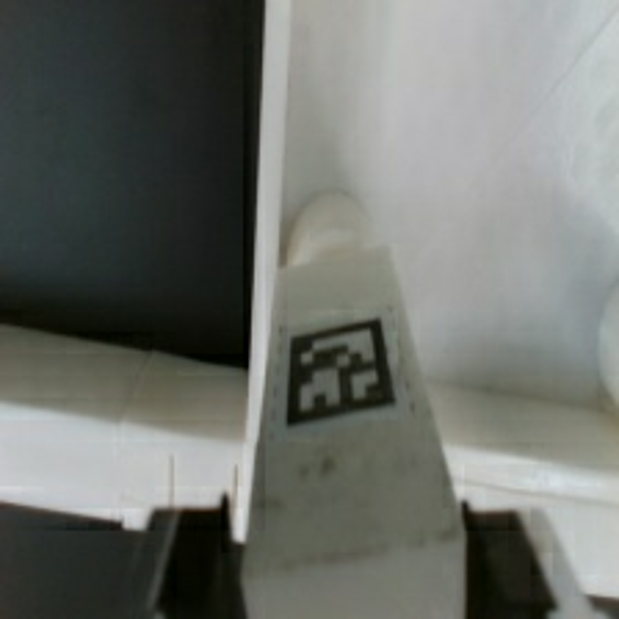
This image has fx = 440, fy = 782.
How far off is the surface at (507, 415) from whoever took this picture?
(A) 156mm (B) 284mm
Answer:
(A) 156mm
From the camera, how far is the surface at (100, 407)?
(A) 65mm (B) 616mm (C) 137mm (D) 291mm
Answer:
(C) 137mm
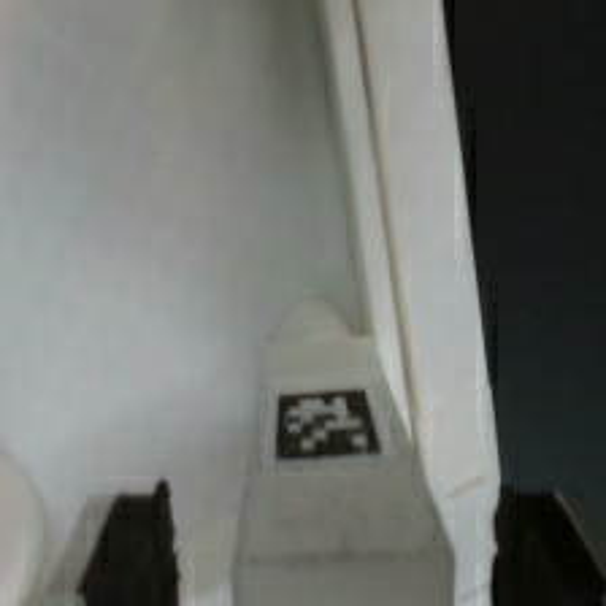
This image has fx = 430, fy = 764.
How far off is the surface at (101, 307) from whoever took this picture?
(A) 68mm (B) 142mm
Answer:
(B) 142mm
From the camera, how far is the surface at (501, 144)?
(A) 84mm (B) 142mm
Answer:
(B) 142mm
